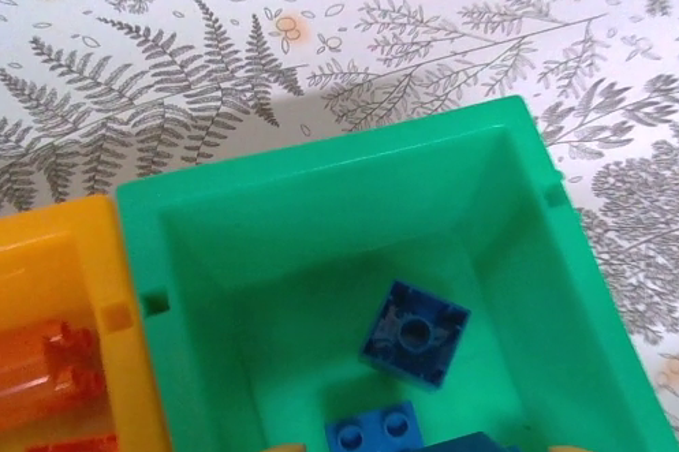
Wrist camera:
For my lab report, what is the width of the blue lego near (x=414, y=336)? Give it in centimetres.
3.0 centimetres
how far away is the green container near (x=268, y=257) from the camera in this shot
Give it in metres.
0.192 metres
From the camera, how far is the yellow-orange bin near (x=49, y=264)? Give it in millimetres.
142 millimetres
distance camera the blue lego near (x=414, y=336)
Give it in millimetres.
194 millimetres
